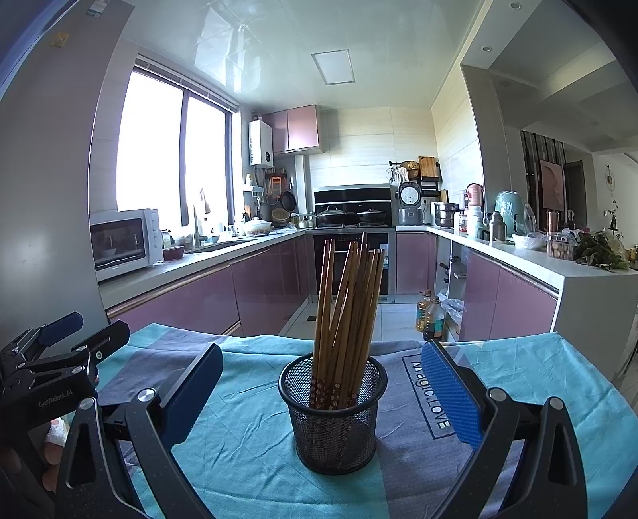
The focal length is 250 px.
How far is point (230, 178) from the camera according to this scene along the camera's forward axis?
7.302 ft

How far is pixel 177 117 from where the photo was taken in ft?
4.520

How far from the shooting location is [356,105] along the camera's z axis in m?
2.353

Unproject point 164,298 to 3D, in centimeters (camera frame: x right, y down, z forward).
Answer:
(-53.9, 7.3, 72.5)

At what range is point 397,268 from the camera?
2357mm

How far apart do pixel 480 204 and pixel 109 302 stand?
82.07 inches

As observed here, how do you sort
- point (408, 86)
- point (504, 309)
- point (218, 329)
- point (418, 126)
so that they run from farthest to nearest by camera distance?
point (418, 126) > point (408, 86) > point (218, 329) > point (504, 309)

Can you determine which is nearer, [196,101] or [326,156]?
[196,101]

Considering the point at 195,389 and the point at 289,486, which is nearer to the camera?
the point at 195,389

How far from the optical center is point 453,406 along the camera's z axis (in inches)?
2.95

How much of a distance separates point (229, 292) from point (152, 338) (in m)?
0.724

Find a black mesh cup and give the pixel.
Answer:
(334, 415)

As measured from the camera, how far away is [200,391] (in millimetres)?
81

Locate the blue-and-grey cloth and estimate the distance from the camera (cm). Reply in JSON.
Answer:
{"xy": [247, 451], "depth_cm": 19.9}

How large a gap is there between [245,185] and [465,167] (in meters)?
2.085

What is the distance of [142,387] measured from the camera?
277mm

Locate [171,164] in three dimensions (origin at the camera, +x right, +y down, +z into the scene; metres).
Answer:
(-1.105, -0.833, 1.433)

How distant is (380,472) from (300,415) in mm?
105

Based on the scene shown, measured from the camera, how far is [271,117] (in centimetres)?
244.7
